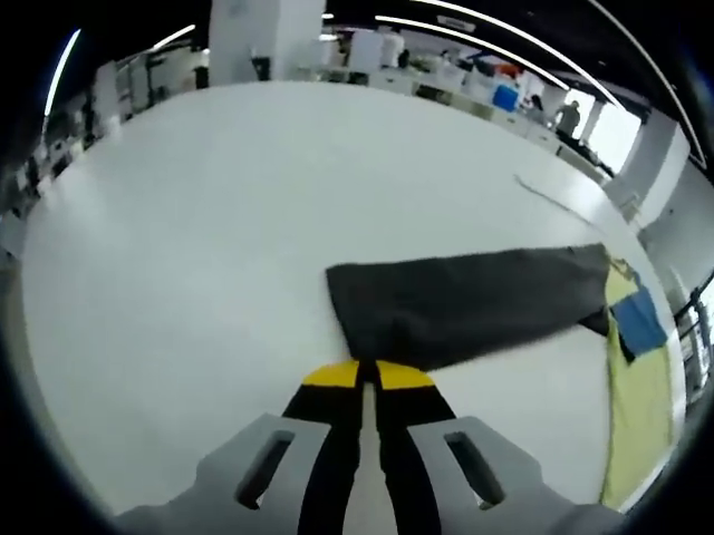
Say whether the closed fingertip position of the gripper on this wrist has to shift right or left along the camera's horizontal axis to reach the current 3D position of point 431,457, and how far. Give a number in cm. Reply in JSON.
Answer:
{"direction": "right", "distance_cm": 2.0}

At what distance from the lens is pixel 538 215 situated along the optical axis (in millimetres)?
313

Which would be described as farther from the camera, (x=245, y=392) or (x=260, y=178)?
(x=260, y=178)

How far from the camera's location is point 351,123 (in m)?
0.460

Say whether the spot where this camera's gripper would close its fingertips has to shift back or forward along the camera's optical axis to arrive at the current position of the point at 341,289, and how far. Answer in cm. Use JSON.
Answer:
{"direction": "forward", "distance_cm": 4.3}

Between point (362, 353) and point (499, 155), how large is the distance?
1.900 feet

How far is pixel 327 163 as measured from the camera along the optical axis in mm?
306

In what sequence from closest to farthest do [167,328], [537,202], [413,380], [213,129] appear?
[413,380] < [167,328] < [537,202] < [213,129]

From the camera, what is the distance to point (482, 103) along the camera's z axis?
1695mm

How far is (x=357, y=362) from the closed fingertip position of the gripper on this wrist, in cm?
0.7

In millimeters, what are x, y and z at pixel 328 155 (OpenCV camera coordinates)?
(-56, -162, 326)

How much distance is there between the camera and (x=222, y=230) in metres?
0.198

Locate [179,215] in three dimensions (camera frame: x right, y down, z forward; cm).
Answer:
(-21.2, -5.5, 20.4)

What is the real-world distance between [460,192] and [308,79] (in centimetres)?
251.9

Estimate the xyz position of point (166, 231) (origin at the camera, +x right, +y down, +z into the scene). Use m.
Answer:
(-0.214, -0.035, 0.187)

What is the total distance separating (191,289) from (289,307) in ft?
0.284

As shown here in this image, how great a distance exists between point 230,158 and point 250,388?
0.333 metres

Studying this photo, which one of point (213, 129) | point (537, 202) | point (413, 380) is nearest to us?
point (413, 380)

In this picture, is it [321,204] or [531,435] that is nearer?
[531,435]

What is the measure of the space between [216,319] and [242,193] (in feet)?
0.528

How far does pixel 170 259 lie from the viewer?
0.544ft

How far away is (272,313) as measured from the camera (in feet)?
0.497

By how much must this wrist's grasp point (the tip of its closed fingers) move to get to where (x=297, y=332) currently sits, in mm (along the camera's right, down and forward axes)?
(-42, -6, 21)

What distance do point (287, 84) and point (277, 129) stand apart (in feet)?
2.172

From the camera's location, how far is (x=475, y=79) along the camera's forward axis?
1535 mm

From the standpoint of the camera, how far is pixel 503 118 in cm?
163.0

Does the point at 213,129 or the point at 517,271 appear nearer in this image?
the point at 517,271
